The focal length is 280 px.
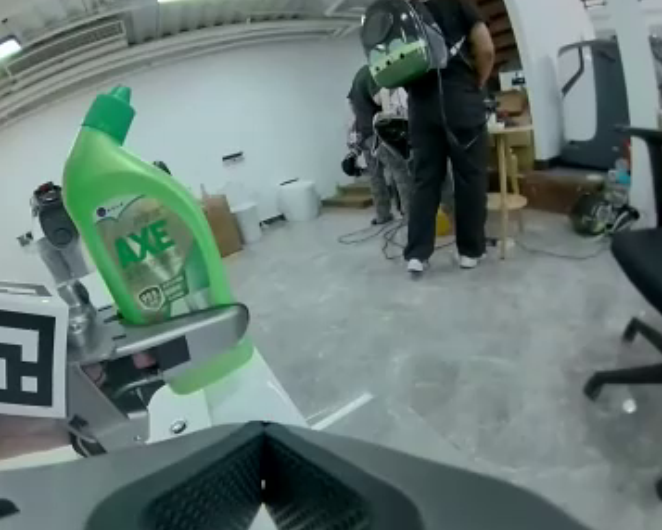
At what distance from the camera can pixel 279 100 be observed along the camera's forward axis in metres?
3.49

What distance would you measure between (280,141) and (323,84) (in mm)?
1129

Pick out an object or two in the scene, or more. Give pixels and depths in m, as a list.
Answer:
- cleaner bottle [145,265]: 0.160 m

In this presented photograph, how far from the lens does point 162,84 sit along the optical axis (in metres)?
2.67

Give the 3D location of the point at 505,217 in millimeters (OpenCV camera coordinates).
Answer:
(997, -273, 1540)

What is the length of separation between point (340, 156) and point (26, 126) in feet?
13.74

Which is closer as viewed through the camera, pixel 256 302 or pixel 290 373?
pixel 290 373

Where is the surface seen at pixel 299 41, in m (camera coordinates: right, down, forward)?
(-0.293, -3.190, 3.451)

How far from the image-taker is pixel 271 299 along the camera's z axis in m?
1.68

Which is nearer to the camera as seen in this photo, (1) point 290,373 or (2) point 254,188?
(1) point 290,373

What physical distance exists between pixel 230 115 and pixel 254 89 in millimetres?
498

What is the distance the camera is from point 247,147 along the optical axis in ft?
11.18

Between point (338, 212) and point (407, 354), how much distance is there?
8.699 ft

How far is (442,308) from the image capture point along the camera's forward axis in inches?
49.93

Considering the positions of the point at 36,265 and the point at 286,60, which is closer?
the point at 36,265

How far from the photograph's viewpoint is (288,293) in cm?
169.6

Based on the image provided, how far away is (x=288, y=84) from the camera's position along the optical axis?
3.51 metres

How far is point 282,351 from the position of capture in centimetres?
117.7
